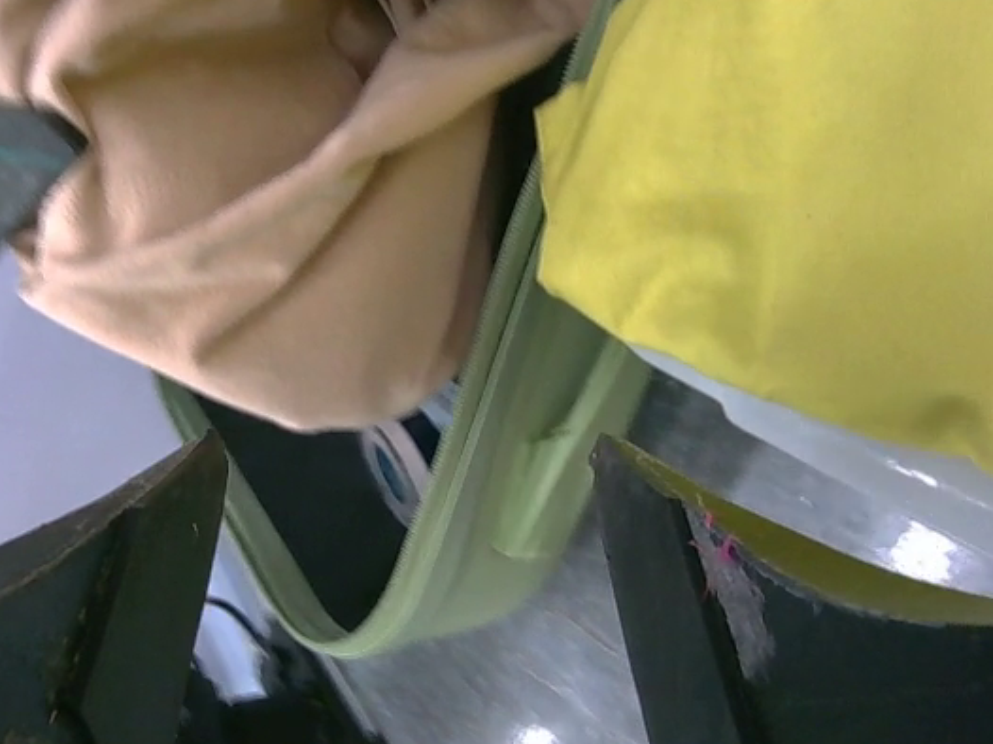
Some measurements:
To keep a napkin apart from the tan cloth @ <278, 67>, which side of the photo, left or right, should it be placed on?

Right

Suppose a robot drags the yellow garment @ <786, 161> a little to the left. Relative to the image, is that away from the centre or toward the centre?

Toward the centre

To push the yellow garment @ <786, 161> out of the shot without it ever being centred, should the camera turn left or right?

Left

